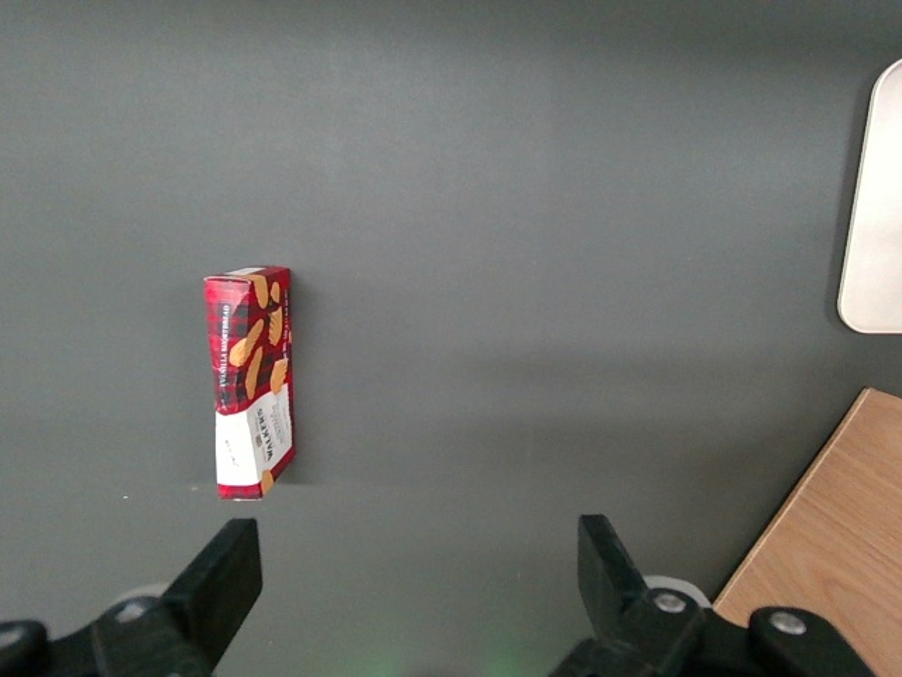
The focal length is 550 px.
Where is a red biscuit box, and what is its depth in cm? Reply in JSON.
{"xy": [248, 323], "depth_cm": 45.4}
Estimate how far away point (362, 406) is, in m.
0.57
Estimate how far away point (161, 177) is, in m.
0.51
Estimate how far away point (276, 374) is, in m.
0.52
